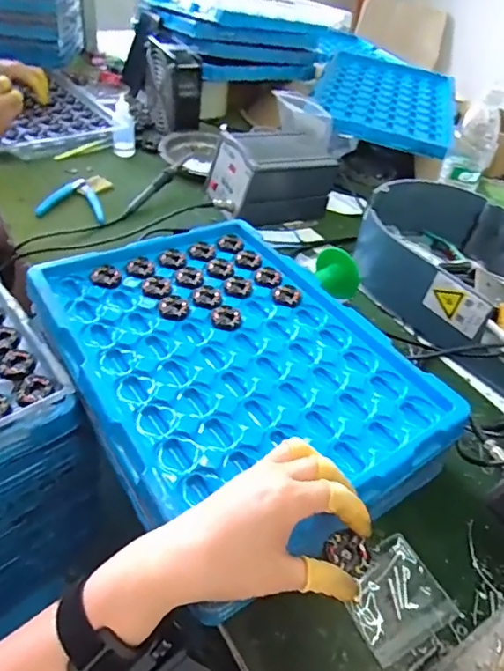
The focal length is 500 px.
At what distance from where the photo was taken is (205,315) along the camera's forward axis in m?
0.52

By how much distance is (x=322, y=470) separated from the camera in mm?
342

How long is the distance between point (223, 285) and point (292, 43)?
0.69 m

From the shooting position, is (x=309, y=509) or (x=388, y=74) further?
(x=388, y=74)

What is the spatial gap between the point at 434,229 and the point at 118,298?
485 millimetres

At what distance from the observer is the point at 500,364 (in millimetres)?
584

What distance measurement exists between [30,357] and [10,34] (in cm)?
90.2

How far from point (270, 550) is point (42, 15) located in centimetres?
118.9

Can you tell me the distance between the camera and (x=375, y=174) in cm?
95.5

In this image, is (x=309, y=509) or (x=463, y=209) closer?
(x=309, y=509)

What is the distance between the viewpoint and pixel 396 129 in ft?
2.99

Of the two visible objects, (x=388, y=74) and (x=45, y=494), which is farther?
(x=388, y=74)

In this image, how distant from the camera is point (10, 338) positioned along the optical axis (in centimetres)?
49.5

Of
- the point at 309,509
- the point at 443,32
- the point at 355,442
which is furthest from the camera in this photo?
the point at 443,32

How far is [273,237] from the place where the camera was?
0.77 meters

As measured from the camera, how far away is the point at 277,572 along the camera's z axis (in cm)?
30.6

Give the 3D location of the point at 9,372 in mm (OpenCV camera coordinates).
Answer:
(-226, 35, 468)

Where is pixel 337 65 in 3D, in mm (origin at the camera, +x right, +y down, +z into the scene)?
(181, -576, 1070)

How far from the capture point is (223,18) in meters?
0.89

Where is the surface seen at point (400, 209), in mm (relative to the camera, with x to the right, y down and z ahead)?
(216, -184, 729)

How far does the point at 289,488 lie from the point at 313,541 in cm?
7.5

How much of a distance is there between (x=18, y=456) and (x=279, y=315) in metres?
0.28

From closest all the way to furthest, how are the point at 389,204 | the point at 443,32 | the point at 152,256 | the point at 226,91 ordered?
the point at 152,256 < the point at 389,204 < the point at 226,91 < the point at 443,32
